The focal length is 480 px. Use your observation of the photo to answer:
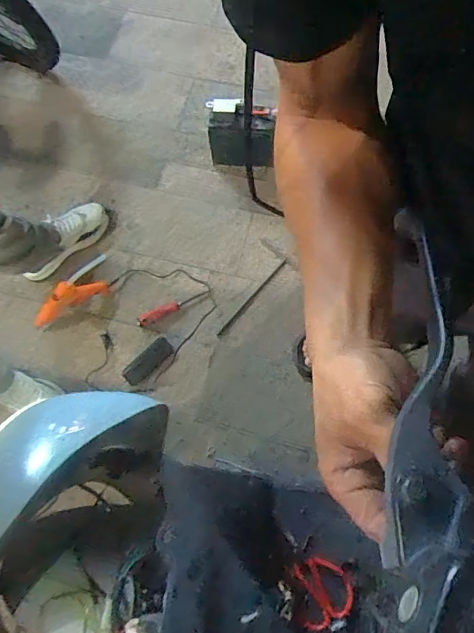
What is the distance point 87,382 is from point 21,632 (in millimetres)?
548

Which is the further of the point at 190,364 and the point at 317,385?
the point at 190,364

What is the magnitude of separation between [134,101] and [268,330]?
2.616 feet

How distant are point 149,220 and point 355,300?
3.448 ft

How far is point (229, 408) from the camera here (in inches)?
45.98

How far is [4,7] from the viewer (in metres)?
1.35

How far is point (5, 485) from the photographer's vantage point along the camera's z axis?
2.074ft

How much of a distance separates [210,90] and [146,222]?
18.42 inches

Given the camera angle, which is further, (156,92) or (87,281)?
(156,92)

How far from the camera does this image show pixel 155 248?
126.7 cm

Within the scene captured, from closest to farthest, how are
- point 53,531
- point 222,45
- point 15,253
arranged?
point 53,531 → point 15,253 → point 222,45

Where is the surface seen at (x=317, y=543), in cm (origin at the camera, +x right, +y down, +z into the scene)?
(13.6, 38.2, 80.0)

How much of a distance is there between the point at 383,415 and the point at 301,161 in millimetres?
202

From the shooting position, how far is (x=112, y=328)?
1177 mm

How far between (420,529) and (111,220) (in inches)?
47.07

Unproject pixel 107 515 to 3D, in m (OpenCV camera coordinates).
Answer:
(-0.215, 0.330, 0.788)

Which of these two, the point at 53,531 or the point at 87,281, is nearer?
the point at 53,531

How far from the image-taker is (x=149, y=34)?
1508 mm

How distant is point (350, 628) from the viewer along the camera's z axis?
29.41 inches

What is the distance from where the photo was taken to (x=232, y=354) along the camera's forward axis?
3.947 feet

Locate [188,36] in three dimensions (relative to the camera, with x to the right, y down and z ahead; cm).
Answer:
(-15.3, -87.3, 148.3)

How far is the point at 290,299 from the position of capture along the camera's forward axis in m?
1.24

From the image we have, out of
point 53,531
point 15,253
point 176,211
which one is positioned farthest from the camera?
point 176,211
